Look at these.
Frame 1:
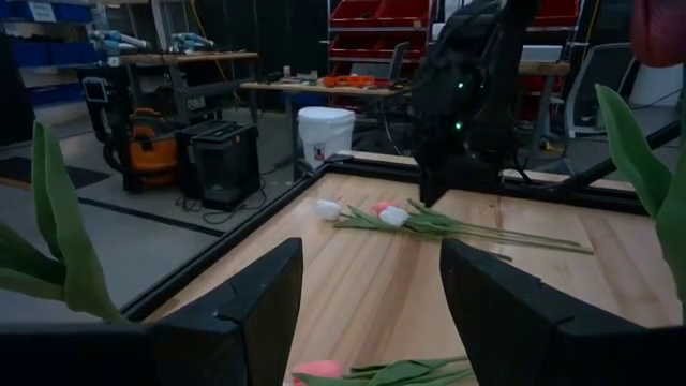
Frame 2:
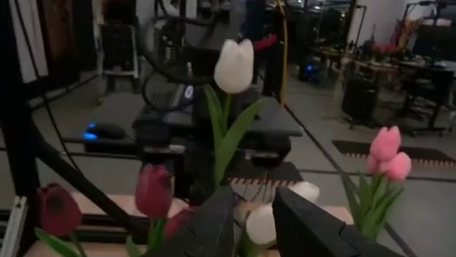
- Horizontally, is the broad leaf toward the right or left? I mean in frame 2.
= left
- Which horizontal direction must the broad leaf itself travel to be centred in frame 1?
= left
